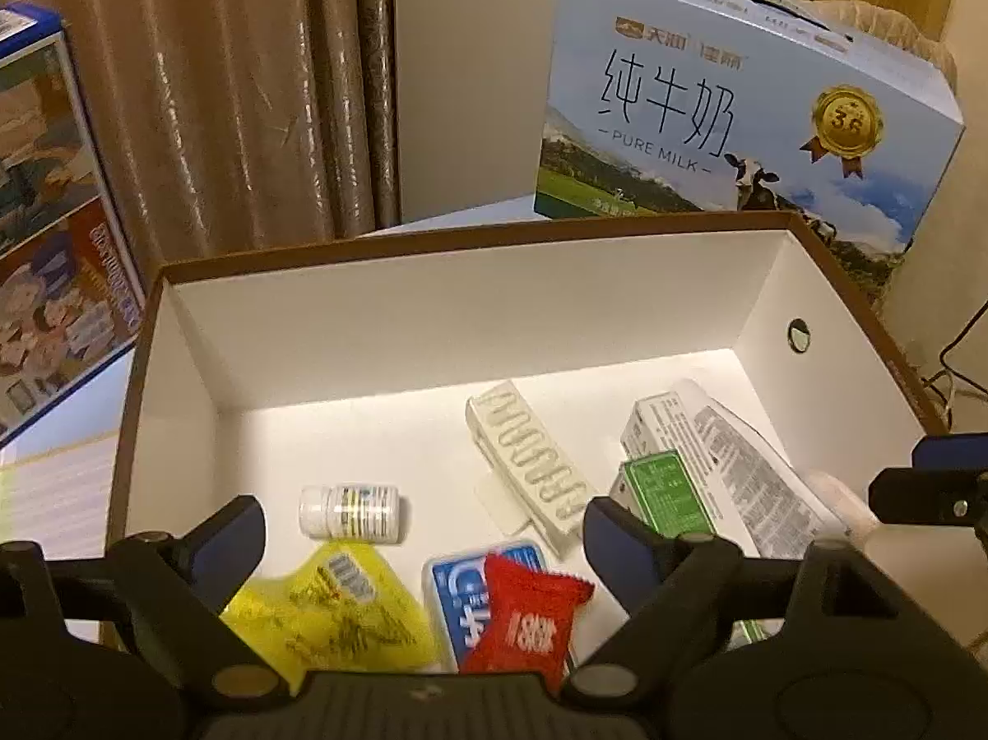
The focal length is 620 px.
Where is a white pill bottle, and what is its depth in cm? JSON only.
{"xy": [350, 511], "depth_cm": 28.7}
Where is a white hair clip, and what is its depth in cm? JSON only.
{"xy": [527, 464], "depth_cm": 28.4}
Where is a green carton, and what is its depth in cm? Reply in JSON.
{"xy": [664, 493], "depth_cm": 25.6}
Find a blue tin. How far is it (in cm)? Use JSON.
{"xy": [462, 597], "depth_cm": 25.0}
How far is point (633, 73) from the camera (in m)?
0.355
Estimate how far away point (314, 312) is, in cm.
30.0
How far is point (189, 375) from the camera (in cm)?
30.1
